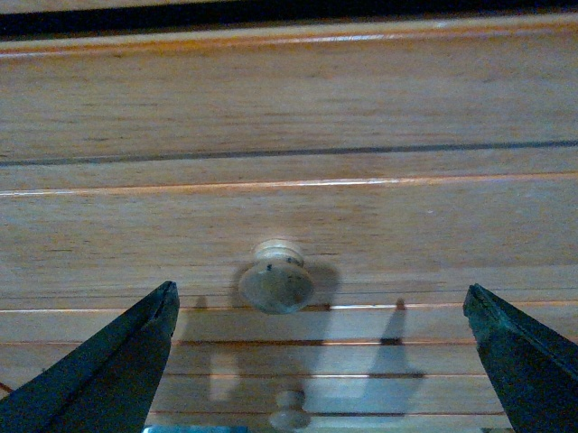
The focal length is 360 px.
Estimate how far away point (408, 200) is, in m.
0.104
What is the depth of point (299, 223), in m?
0.110
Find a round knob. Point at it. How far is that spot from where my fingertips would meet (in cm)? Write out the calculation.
Where the fingertips would meet: pixel (320, 297), depth ≈ 10.2 cm
Round knob: pixel (277, 286), depth ≈ 11.1 cm
Forward = object depth - fingertip depth = 11.1 - 10.2 = 0.9 cm
Right of the fingertips ≈ -1.2 cm
Down from the fingertips ≈ -0.2 cm
Straight-line distance = √(forward² + right² + down²) = √(0.9² + (-1.2)² + (-0.2)²) = 1.5 cm
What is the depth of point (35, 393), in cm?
6.2
